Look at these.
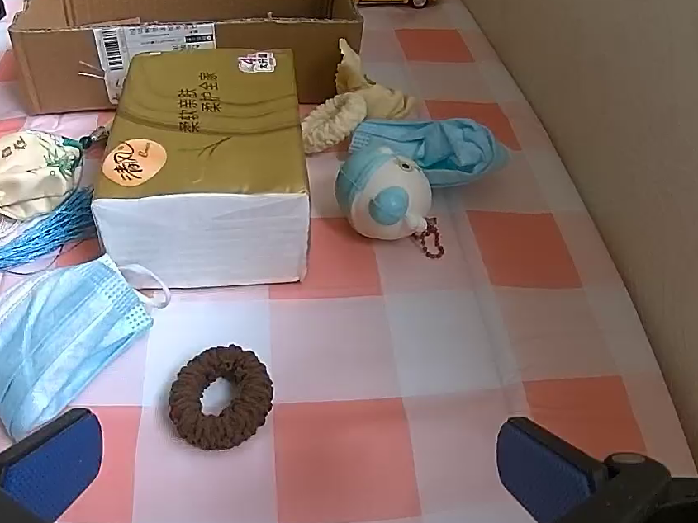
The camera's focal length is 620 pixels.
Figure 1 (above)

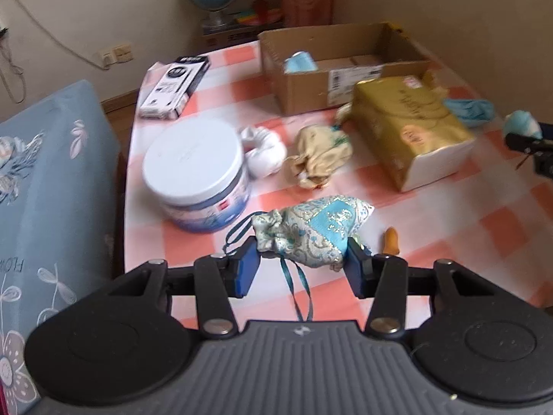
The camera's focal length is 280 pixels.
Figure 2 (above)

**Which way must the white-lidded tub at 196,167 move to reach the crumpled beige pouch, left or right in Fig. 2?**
right

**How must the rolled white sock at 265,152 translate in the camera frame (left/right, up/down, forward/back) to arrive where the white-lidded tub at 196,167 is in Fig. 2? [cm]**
5.5 to the left, then 1.7 down, then 5.2 back

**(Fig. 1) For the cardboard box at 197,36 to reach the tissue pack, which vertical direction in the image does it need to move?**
down

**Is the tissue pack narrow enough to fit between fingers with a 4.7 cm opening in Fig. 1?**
nope

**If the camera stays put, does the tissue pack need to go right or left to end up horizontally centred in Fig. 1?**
right

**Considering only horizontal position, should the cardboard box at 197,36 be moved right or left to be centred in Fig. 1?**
right

